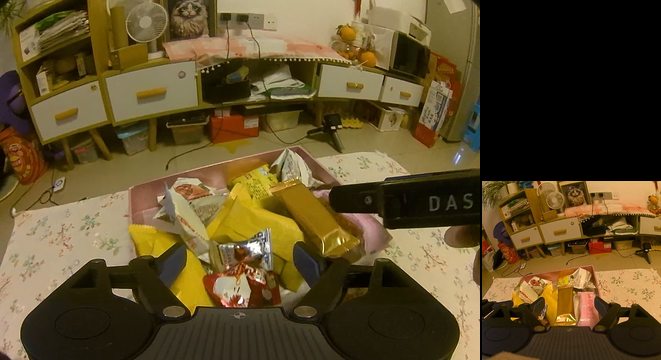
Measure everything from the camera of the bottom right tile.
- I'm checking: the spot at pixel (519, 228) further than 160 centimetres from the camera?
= no
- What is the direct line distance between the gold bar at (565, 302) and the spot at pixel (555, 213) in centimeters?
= 87.1
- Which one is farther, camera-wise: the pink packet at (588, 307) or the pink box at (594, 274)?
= pink box
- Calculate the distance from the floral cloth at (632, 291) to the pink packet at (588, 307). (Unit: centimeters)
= 16.0
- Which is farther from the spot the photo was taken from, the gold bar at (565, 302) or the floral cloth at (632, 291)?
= floral cloth
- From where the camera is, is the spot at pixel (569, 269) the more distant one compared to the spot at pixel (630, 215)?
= no
